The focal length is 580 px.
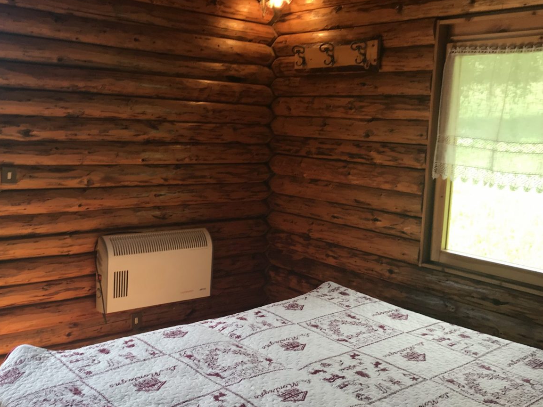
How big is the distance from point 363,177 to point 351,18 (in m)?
0.97

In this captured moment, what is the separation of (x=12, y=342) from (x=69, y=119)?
4.34 ft

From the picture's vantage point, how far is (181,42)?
3.70 meters

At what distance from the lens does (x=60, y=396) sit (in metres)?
1.98

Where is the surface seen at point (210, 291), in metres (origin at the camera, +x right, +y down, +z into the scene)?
(-0.42, 0.61, 4.01)

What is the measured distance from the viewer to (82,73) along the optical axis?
10.9ft

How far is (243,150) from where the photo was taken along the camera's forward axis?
4.15 m

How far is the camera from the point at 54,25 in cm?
316

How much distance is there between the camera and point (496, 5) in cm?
294

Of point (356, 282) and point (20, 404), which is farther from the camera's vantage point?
point (356, 282)

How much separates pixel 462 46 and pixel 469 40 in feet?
0.15

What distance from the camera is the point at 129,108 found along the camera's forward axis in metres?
3.52

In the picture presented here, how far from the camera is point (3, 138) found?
10.1 ft

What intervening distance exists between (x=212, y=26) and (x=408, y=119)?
1.42m

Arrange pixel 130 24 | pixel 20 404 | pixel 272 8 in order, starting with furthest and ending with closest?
pixel 272 8, pixel 130 24, pixel 20 404

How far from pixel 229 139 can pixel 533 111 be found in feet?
6.36

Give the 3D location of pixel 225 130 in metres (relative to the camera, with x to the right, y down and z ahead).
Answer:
(-0.32, -0.50, 4.02)

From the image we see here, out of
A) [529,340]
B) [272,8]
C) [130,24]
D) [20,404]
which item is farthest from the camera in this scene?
[272,8]

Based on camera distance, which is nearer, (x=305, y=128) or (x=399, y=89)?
(x=399, y=89)

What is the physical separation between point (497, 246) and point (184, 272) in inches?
73.6

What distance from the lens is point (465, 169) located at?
313 cm

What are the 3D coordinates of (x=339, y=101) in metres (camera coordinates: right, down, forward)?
(0.43, -0.65, 3.77)

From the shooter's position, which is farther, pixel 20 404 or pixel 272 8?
pixel 272 8
